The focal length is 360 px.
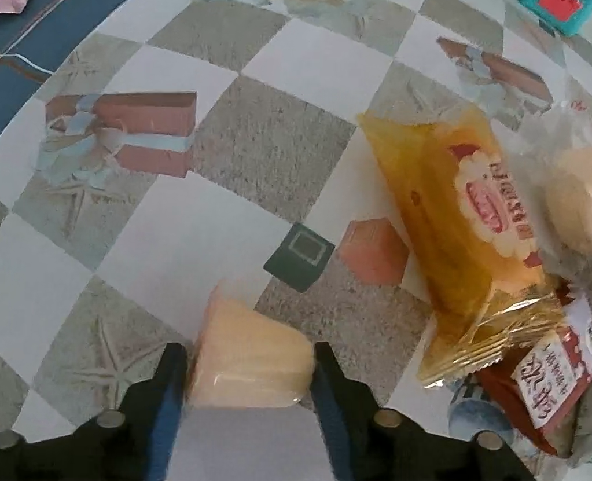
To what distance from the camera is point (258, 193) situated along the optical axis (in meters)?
0.151

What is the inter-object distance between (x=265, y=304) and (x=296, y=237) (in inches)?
1.19

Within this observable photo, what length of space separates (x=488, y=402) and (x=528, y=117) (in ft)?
0.561

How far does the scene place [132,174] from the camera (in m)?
0.149

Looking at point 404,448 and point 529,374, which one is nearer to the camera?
point 404,448

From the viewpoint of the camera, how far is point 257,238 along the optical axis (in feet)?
0.475

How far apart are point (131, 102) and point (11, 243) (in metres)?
0.096

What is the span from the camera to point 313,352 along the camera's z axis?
114 mm

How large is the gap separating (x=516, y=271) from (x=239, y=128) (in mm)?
131

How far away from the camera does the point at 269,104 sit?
0.166m

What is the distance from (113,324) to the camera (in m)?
0.128

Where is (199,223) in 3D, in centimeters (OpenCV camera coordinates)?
(-4.0, -0.7, 14.5)

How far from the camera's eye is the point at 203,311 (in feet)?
0.439

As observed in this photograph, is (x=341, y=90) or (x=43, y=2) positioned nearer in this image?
(x=341, y=90)

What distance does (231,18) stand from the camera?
0.610 ft

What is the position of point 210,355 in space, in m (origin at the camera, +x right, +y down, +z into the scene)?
(-0.027, 0.037, 0.108)

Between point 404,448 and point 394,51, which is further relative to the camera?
point 394,51

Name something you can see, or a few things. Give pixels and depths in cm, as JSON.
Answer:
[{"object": "yellow cracker pack", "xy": [460, 234], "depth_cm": 11.0}, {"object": "checkered tabletop", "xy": [188, 55], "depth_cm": 17.4}, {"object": "pale jelly cup", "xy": [249, 364], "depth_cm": 10.7}]
